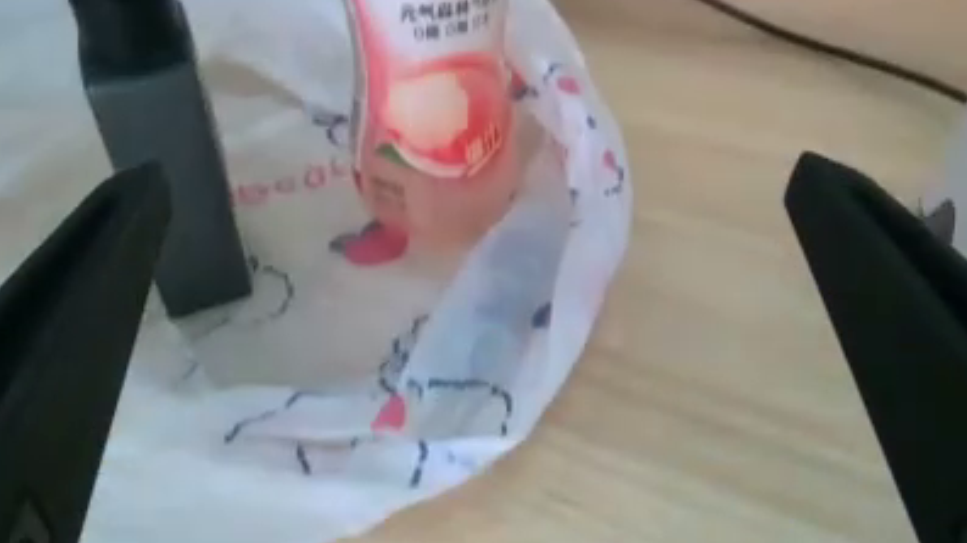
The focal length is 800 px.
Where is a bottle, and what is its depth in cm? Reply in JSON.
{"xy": [149, 105], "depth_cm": 24.5}
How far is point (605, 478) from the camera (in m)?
0.245
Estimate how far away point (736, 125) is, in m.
0.380
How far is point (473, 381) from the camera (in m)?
0.245
